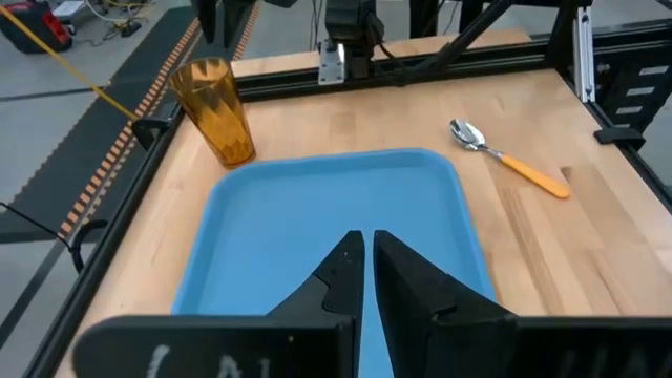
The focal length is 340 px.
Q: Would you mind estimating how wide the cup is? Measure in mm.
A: 74
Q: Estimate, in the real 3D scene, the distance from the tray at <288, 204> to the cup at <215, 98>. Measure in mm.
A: 181
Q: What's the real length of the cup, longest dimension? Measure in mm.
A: 171
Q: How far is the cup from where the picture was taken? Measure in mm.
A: 472
